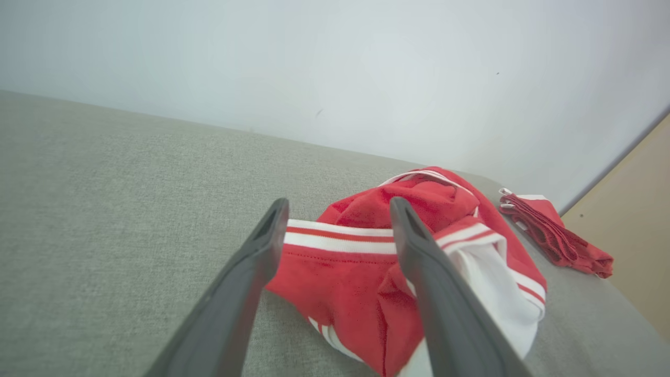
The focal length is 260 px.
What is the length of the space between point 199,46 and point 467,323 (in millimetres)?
490

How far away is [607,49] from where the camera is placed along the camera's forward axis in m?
0.612

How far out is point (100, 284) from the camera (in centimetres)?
13.5

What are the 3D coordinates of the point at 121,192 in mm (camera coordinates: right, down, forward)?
(-163, -5, 186)

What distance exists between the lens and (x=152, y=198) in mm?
191

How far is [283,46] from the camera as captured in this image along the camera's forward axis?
420 millimetres

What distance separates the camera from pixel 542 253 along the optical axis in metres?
0.364

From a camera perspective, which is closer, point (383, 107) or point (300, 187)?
point (300, 187)

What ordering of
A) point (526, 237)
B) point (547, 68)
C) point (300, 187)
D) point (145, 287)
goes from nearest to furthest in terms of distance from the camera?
point (145, 287)
point (300, 187)
point (526, 237)
point (547, 68)

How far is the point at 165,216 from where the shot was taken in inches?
7.21

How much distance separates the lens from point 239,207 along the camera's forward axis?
216mm

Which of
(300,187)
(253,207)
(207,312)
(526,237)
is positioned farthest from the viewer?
(526,237)

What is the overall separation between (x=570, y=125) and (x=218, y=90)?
996mm

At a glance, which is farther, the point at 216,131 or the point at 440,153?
the point at 440,153

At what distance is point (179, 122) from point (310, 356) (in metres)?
0.305

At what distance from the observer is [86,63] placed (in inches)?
13.92

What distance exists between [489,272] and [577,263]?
352mm

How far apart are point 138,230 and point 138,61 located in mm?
355

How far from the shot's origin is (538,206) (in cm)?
42.0

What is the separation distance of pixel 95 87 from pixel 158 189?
33.9cm

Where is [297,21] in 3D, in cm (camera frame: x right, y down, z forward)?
(-6.4, -28.8, 40.3)

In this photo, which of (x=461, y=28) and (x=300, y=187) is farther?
(x=461, y=28)

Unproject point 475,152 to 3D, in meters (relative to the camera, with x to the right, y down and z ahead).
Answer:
(0.398, -0.133, 0.714)
